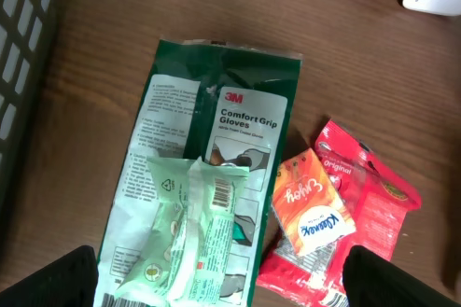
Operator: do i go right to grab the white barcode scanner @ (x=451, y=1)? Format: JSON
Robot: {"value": true}
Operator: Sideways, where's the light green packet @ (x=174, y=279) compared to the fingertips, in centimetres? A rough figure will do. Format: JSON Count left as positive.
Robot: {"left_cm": 3}
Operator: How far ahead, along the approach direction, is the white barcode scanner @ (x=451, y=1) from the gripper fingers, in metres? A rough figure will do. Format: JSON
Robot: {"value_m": 0.30}
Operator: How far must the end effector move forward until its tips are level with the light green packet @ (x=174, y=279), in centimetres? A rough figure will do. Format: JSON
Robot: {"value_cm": 8}
